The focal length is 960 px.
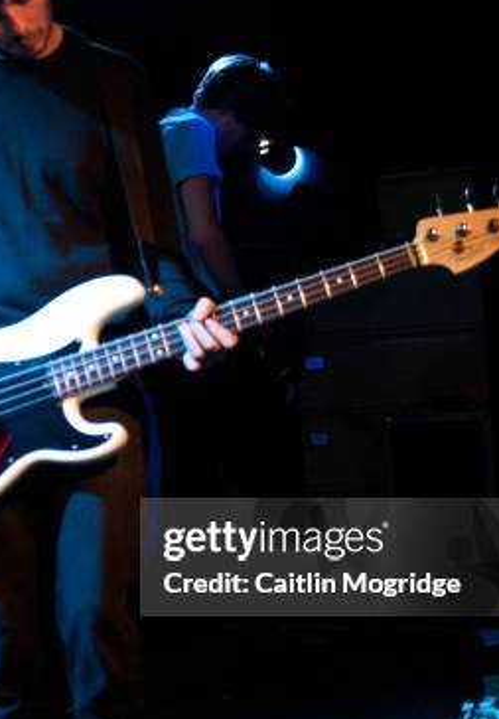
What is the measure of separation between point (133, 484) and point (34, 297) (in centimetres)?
51

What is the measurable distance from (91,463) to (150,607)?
4.19 metres

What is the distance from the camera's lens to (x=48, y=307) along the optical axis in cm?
229

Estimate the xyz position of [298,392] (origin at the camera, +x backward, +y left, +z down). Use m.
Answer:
(-9.28, -0.47, 0.31)

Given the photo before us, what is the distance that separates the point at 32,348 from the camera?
7.46ft

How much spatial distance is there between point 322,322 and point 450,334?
121cm

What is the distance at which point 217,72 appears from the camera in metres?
4.30

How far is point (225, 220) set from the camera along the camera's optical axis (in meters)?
7.24

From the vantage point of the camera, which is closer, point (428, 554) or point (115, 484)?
point (115, 484)

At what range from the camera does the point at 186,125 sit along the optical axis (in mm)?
3865

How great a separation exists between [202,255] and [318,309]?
5609mm

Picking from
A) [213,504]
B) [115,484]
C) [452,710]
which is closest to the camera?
[115,484]

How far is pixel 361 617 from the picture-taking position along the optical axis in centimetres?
644

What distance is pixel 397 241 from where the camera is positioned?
102 inches

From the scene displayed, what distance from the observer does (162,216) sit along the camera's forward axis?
8.16ft

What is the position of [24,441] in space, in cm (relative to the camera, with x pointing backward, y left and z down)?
(-225, 53, 19)

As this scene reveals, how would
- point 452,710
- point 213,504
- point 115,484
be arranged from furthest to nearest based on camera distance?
point 213,504, point 452,710, point 115,484

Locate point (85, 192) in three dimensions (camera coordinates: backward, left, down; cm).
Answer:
(-240, 41, -42)

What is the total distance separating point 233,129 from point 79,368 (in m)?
2.34

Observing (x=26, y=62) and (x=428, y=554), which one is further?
(x=428, y=554)

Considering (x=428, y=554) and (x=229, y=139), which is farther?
(x=428, y=554)

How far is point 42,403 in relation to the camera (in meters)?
2.24

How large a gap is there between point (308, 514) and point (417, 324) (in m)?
2.38
